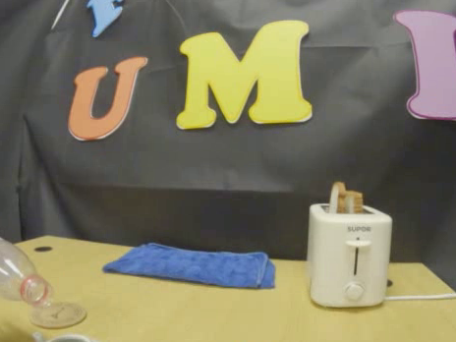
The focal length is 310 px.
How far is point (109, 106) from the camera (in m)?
0.840
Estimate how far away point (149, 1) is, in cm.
77.6
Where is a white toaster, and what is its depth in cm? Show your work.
Position in the image: (348, 237)
Edges: (306, 254), (388, 259)
Span in the image = √((388 - 306)² + (259 - 254)²) = 82 px
True span ≈ 12.9 cm
Distance from the camera = focal length · true span / span in the image = 310 · 12.9 / 82 = 48.8 cm
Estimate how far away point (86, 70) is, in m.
0.863
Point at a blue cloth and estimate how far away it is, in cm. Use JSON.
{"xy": [160, 261], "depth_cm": 63.4}
